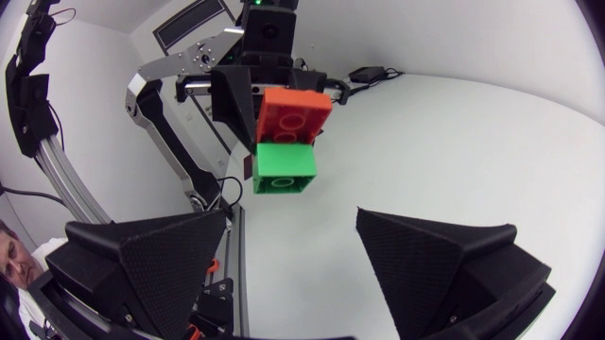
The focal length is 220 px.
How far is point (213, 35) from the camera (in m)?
2.374
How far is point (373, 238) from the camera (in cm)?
9.0
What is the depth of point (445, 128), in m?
0.430
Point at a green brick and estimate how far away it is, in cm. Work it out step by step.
Pixel: (285, 170)
Endpoints: (253, 168), (316, 168)
Size in pixels = 316 - 253 = 63 px
Physical size ~ 3.2 cm
Distance = focal length * physical size / size in pixels = 220 * 3.2 / 63 = 11.2 cm
